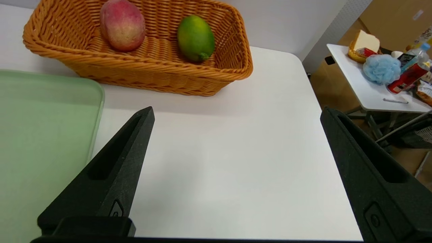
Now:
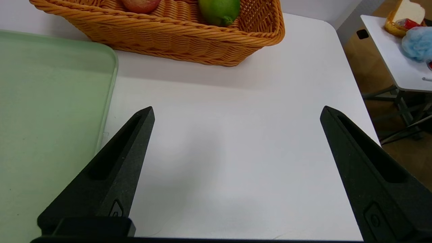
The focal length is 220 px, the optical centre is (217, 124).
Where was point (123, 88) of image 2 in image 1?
[109, 119]
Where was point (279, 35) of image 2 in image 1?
[248, 71]
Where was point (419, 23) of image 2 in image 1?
[375, 52]
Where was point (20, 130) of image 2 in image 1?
[9, 162]
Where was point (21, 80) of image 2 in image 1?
[11, 114]
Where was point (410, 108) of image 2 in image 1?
[379, 125]
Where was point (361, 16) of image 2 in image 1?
[327, 45]
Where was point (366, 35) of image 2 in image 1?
[333, 62]
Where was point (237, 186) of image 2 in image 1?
[215, 206]
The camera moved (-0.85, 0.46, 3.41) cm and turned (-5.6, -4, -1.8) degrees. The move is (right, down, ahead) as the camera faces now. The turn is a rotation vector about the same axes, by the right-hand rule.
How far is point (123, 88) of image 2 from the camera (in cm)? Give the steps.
In image 1: (109, 119)
Lens distortion: small
Without the rotation = (109, 119) rotated by (5.6, 4, 1.8) degrees = (127, 95)
Shift in y = 95 − 88 = 7 px, too small to triangulate
Depth by eye ≈ 29.7 cm
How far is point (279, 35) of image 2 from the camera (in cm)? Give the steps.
In image 1: (248, 71)
Lens distortion: small
Without the rotation = (248, 71) rotated by (5.6, 4, 1.8) degrees = (267, 48)
Shift in y = 48 − 35 = 13 px
Pixels from centre = 48 − 124 = -76 px
Depth = (focal length × move down − pixels from centre × move ahead) ÷ shift = (220 × 0.46 − (-76) × 3.41) ÷ 13 = (101.2 − (-259.16)) ÷ 13 = 360.36 ÷ 13 = 27.7 cm
